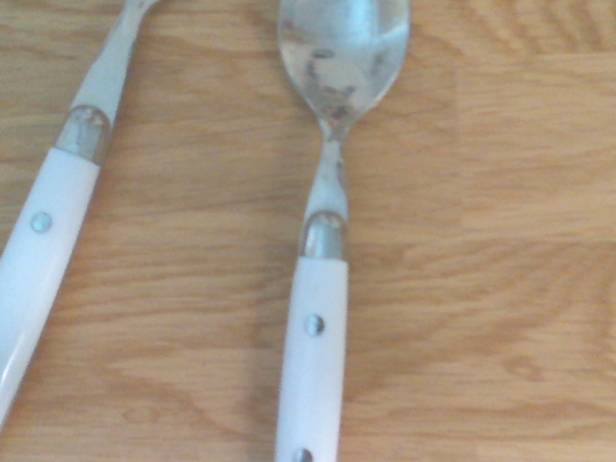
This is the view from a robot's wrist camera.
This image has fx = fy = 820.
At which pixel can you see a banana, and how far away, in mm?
I don't see any banana in this image.

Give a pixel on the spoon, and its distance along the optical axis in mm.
column 322, row 282, 202 millimetres

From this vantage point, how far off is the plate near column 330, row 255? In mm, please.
I don't see a plate.

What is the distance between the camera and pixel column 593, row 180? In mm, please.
223 millimetres.

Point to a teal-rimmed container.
There isn't a teal-rimmed container in this view.

